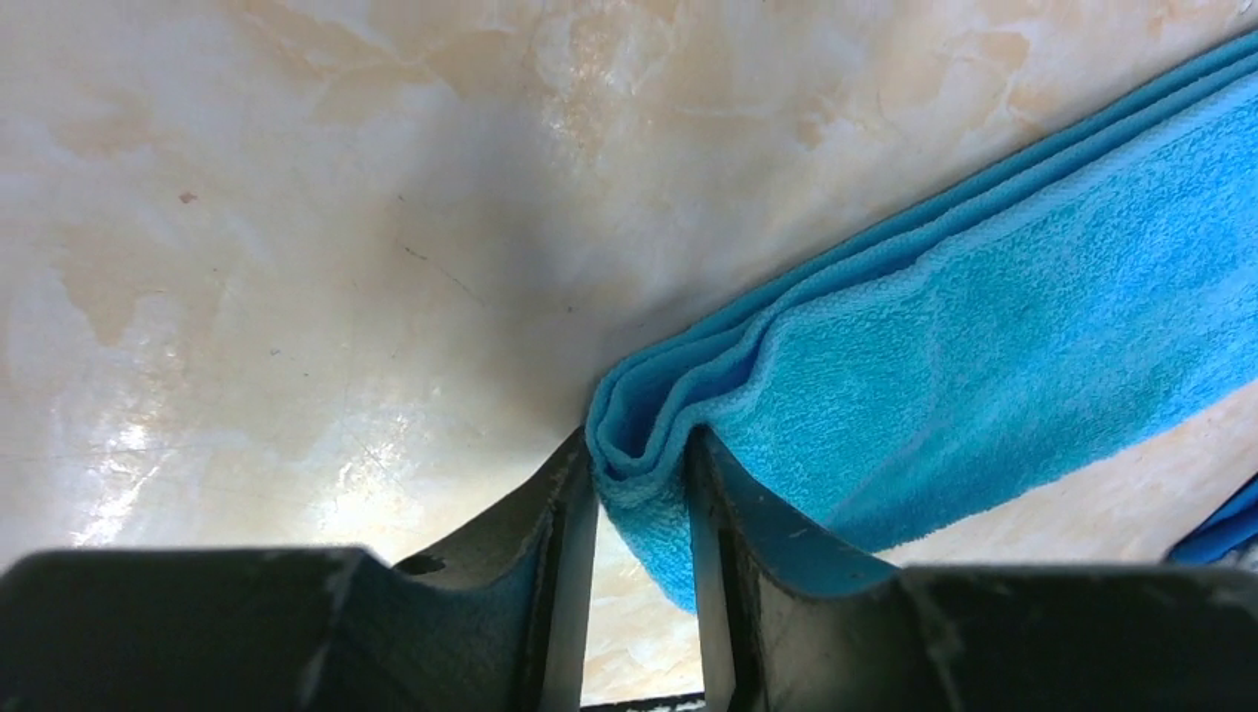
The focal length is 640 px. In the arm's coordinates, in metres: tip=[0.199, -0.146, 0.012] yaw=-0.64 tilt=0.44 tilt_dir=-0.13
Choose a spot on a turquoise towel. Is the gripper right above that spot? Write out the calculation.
Turquoise towel: at (1019, 327)
Where the gripper would land: (639, 439)
Error right in the image ≈ 0.106 m
Error up in the image ≈ 0.009 m
Image right, in the arm's axes = (cos(yaw), sin(yaw)) = (cos(-0.64), sin(-0.64)) = (0.802, -0.597)
Image up, in the arm's axes = (-sin(yaw), cos(yaw)) = (0.597, 0.802)
Move = error right × image right + error up × image up = 0.106 × (0.802, -0.597) + 0.009 × (0.597, 0.802) = (0.090, -0.056) m
Goal = tip + move = (0.199, -0.146) + (0.090, -0.056) = (0.289, -0.202) m
Length of the move = √(0.090² + (-0.056)²) = 0.106 m
Lined up (within 0.02 m)? 0.106 ≥ 0.02, so no
